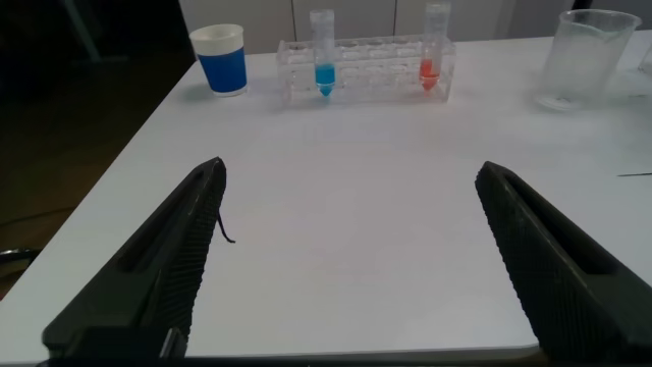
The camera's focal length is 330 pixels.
Operator: What is the maximum extent of the cup at <218, 41>, in centimetres?
Robot: 10.6 cm.
Operator: how wide would u say the cup at <218, 41> is
Measure in centimetres.
Robot: 6.2 cm.
Operator: how far between the cup at <218, 41> and the blue-pigment test tube at <322, 16>
Measure in centimetres.
Robot: 15.2 cm.
Operator: Say the depth of the cup at <218, 41>. Measure in centimetres.
Robot: 45.7 cm.
